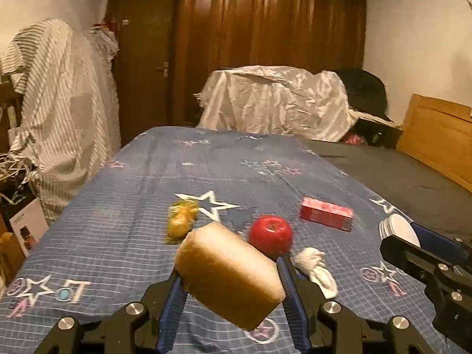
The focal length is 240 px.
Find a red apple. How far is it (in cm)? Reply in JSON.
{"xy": [270, 235], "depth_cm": 37.1}
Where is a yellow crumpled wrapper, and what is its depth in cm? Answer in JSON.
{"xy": [182, 219], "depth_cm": 39.7}
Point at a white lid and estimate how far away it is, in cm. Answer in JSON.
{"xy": [400, 228], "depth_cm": 14.8}
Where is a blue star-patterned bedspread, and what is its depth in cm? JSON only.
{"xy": [139, 198], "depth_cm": 51.0}
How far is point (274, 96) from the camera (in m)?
1.50
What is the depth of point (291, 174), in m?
0.78
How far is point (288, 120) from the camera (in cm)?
155.0
